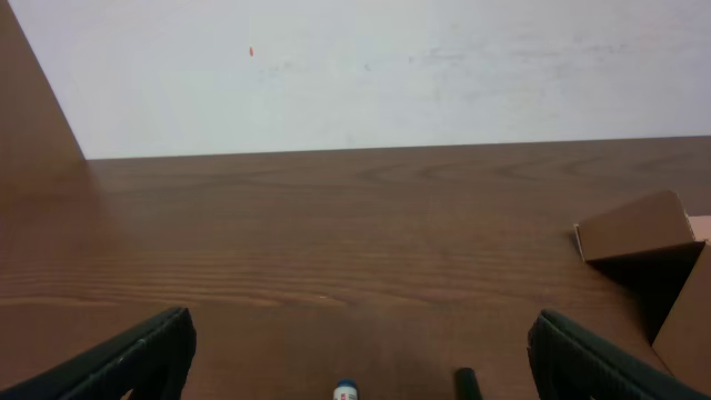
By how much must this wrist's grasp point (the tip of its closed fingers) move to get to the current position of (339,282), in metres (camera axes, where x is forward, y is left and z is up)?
(0.255, 0.018, -0.046)

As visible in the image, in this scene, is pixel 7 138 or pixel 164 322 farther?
pixel 7 138

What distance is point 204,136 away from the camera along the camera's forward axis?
2.082ft

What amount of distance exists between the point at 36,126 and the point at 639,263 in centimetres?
84.9

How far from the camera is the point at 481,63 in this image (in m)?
0.536

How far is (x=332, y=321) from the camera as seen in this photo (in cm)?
30.9

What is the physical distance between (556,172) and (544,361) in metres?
0.484

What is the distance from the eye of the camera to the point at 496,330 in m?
0.289

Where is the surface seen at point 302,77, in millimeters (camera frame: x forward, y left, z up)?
(567, 88, 194)

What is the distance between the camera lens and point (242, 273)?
0.370 metres

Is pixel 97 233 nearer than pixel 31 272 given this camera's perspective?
No

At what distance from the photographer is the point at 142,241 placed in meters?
0.433

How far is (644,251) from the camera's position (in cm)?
26.7

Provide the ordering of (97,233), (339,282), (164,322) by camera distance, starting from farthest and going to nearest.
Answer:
(97,233) > (339,282) > (164,322)

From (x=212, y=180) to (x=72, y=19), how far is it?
0.325 metres

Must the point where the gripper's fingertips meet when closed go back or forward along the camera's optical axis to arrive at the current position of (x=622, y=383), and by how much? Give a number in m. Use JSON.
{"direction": "back", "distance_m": 0.033}

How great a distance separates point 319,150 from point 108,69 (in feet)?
1.209

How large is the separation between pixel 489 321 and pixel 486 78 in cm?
38.8

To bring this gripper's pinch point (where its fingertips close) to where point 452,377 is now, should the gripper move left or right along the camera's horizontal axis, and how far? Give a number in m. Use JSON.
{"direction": "right", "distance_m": 0.069}

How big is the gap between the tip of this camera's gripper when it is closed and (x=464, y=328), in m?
0.228

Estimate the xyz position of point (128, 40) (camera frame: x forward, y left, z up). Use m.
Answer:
(0.559, 0.360, 0.250)

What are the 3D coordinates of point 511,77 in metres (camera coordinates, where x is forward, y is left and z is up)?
(0.542, -0.231, 0.186)

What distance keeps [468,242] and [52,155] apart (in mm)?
699

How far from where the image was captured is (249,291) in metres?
0.348

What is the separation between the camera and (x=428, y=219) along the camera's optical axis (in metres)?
0.431

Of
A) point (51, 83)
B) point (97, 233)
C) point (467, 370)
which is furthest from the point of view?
point (51, 83)

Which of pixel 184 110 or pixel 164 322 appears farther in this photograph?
pixel 184 110
